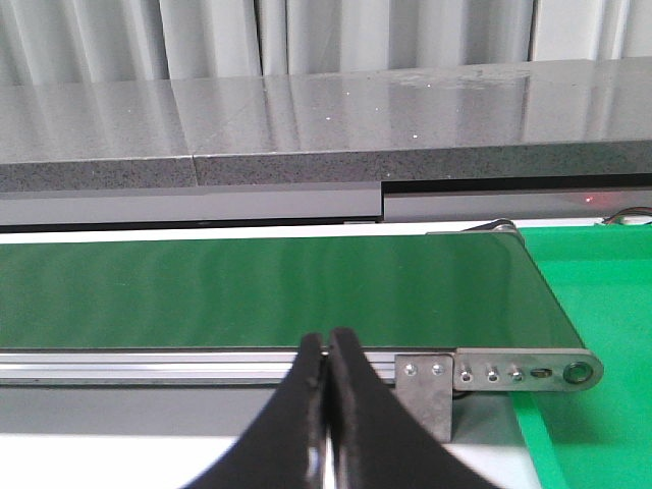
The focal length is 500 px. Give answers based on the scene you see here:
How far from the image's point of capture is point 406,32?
3.818 feet

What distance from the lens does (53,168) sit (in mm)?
609

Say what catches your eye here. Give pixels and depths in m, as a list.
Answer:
- metal end bracket (510, 371): 0.286 m

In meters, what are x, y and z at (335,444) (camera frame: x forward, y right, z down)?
(0.093, 0.002, 0.039)

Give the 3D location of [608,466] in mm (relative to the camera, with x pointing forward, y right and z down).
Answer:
(292, 165, 135)

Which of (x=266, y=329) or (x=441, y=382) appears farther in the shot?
(x=266, y=329)

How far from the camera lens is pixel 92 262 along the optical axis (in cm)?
41.7

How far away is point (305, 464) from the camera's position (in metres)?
0.07

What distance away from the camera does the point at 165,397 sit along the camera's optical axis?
371mm

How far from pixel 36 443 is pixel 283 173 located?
360mm

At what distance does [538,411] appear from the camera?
29.8cm

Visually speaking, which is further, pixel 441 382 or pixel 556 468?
pixel 441 382

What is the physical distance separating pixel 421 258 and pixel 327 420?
312 mm

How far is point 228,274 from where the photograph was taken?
1.269 feet

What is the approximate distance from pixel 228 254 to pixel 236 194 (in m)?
0.21

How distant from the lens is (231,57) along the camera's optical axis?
118.0 cm

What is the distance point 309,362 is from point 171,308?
0.28 metres

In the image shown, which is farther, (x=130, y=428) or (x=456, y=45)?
(x=456, y=45)
